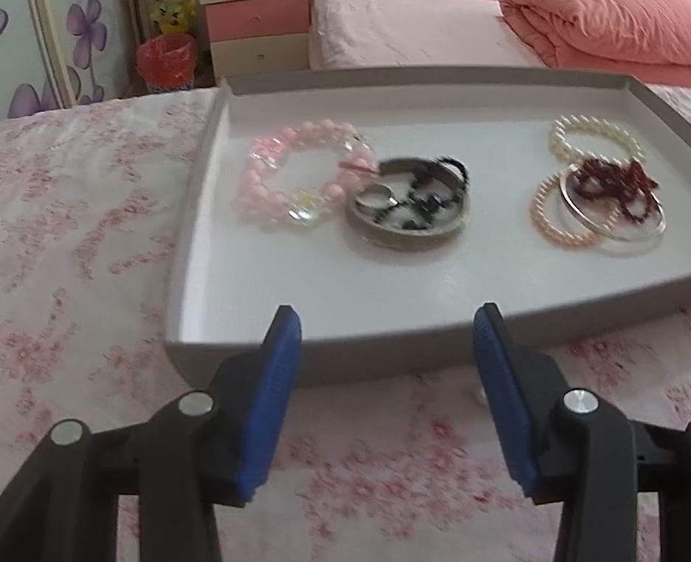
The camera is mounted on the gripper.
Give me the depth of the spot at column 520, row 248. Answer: 21.6 centimeters
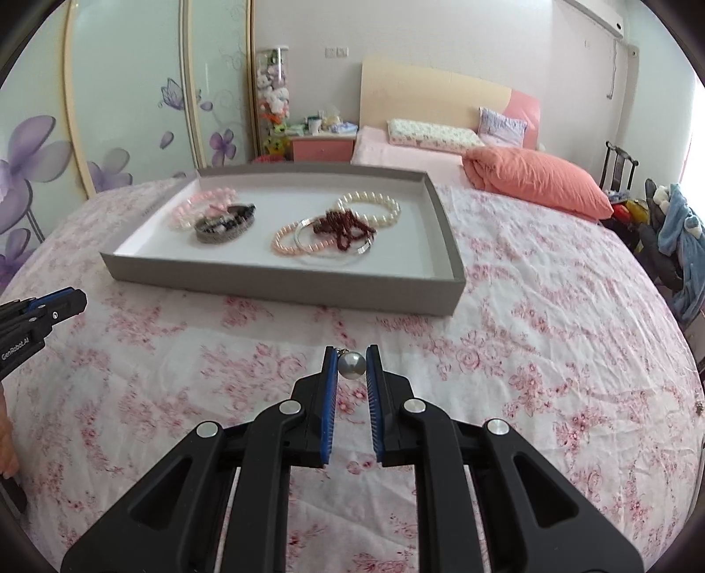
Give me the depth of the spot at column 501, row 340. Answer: 17.1 centimeters
